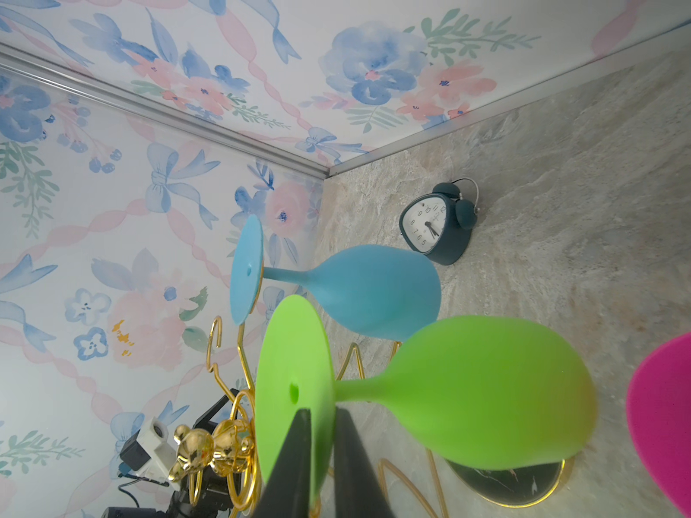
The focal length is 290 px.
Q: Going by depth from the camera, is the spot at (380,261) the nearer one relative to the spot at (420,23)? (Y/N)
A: Y.
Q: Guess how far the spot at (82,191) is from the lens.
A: In camera coordinates, the spot at (82,191) has a depth of 53.8 cm.
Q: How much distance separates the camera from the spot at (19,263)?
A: Along the camera's viewing axis, the spot at (19,263) is 48.3 cm out.
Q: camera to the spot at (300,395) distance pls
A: By my estimate, the spot at (300,395) is 9.9 cm from the camera.
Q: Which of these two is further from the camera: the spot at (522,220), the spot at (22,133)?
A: Between the spot at (522,220) and the spot at (22,133), the one lying at greater depth is the spot at (22,133).
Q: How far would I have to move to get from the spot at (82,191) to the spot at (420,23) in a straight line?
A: The real-world distance between the spot at (82,191) and the spot at (420,23) is approximately 65.5 cm.
